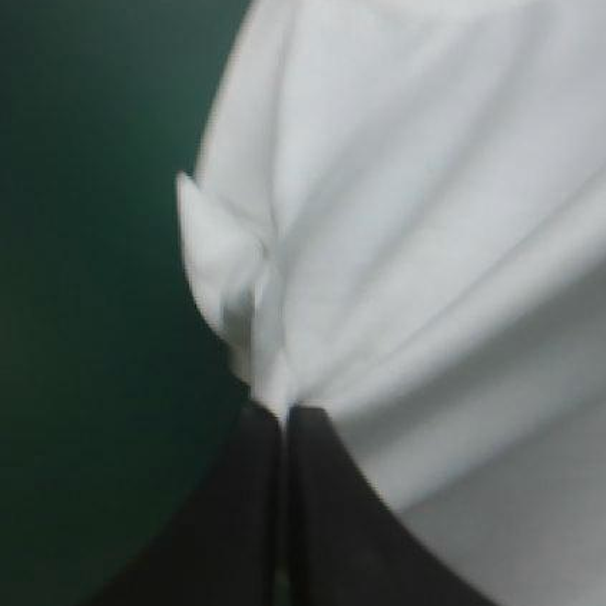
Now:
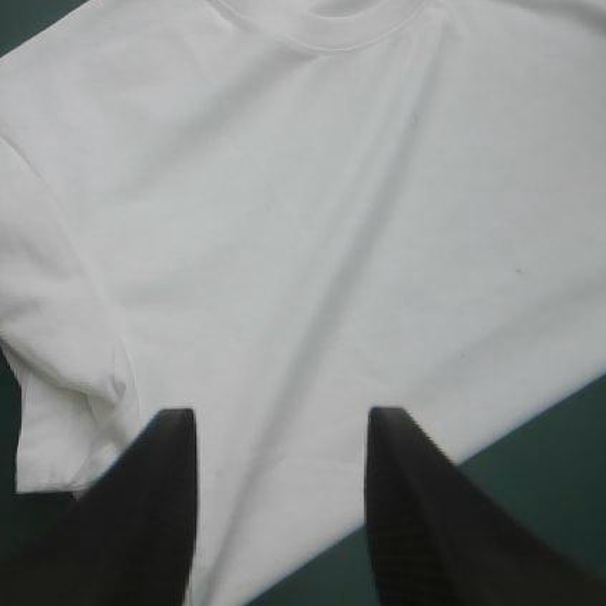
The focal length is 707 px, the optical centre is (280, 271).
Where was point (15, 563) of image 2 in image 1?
on the gripper
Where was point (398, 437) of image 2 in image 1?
on the gripper
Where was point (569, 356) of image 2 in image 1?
out of view
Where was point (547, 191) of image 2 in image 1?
out of view
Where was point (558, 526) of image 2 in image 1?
out of view
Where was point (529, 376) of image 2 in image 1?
out of view
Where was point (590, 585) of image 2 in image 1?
on the gripper
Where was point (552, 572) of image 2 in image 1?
on the gripper
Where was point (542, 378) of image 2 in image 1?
out of view
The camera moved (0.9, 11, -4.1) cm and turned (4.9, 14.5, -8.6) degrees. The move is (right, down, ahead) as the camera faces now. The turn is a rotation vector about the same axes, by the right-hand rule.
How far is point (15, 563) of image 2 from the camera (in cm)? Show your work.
Same point in image 1: it moves with the camera, so can't triangulate
Estimated depth ≈ 7.3 cm
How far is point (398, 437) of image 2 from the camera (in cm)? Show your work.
Same point in image 1: it moves with the camera, so can't triangulate
Estimated depth ≈ 10.3 cm
